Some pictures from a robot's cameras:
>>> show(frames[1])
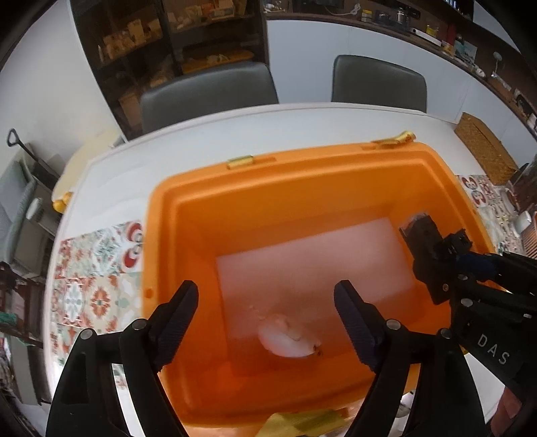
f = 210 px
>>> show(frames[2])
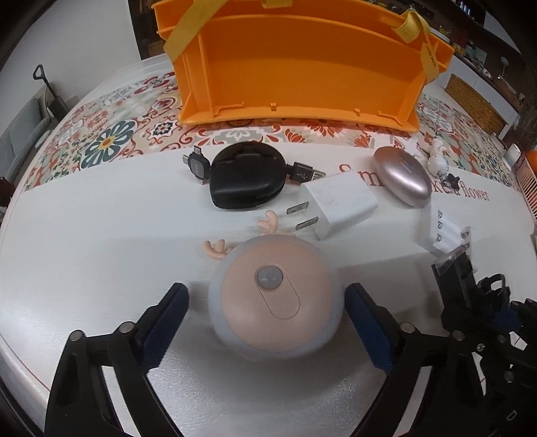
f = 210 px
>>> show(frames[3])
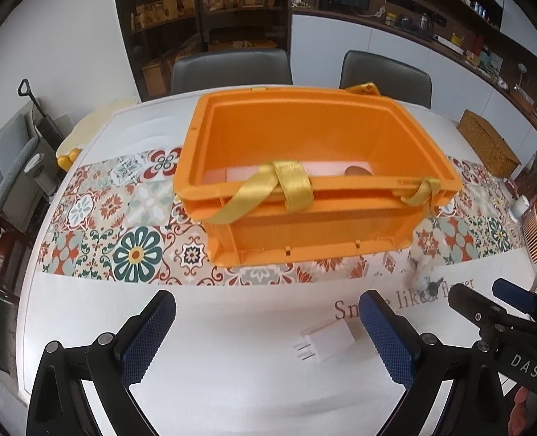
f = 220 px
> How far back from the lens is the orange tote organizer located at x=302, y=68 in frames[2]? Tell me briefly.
Looks like 14.7 cm.
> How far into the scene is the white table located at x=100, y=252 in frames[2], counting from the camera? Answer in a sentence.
That's 12.9 cm.
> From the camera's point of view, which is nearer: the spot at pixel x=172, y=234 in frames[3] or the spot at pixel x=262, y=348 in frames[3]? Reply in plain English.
The spot at pixel x=262, y=348 in frames[3], by the look of it.
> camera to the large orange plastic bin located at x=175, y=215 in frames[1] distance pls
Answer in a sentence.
Its depth is about 15.7 cm.
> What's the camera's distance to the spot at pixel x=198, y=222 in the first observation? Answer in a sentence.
It's 18.9 cm away.
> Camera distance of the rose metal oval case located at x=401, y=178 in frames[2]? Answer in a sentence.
I'd estimate 13.6 cm.
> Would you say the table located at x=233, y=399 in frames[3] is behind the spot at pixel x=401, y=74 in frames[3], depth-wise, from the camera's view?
No
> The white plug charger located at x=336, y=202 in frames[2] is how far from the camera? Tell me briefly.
Estimated at 12.5 cm.
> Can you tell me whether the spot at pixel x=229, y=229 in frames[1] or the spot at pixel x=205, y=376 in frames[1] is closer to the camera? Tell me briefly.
Should be the spot at pixel x=205, y=376 in frames[1].
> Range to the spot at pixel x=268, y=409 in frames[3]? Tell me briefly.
Looks like 18.0 cm.
